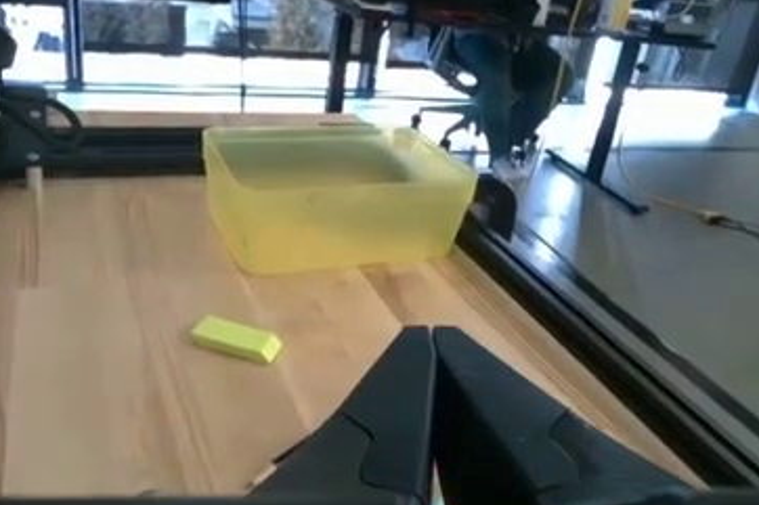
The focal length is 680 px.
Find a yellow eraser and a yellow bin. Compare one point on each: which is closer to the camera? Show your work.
Yellow eraser: at (223, 334), depth ≈ 39.1 cm
Yellow bin: at (330, 195), depth ≈ 45.5 cm
Compare the depths: 39.1 < 45.5
Closer: yellow eraser
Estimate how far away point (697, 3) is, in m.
2.73
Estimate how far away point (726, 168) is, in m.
3.81
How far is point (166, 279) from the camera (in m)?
0.45
